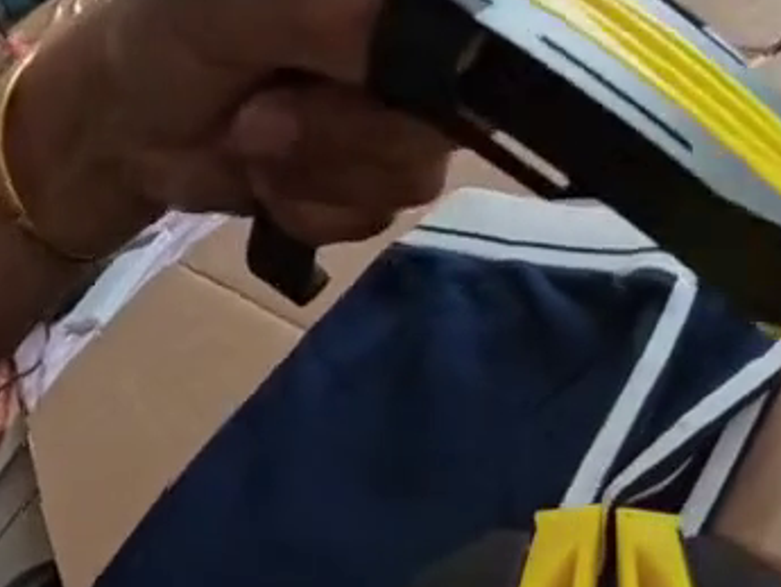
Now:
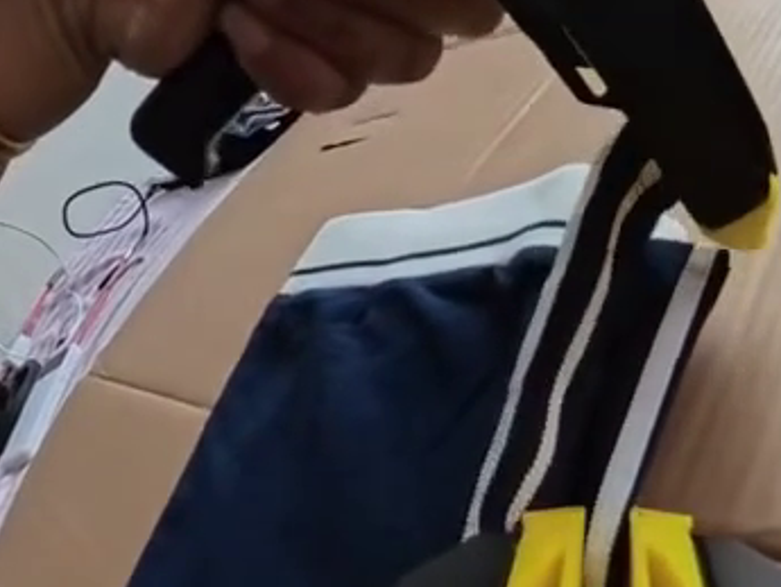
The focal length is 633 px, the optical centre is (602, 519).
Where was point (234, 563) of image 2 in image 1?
[304, 471]
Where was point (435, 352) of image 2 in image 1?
[543, 332]
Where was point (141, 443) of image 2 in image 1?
[224, 339]
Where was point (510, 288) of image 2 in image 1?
[625, 298]
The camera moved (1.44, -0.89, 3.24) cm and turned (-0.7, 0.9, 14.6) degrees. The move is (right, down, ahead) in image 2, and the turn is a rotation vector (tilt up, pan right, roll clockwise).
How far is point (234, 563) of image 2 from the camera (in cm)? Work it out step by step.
In image 1: (304, 471)
Lens distortion: too large to triangulate
Estimated depth ≈ 27.5 cm
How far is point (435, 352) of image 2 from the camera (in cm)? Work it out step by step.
In image 1: (543, 332)
Lens distortion: small
With the camera's turn undone = (543, 332) rotated by (0.7, -0.9, -14.6) degrees = (486, 346)
Disparity in x = 486 - 435 = 51 px
Pixels from centre = 486 - 602 = -116 px
Depth = (focal length · move right - pixels from centre · move ahead) / disparity = (633 · 1.44 - (-116) · 3.24) / 51 = (911.52 - (-375.84)) / 51 = 1287.36 / 51 = 25.2 cm
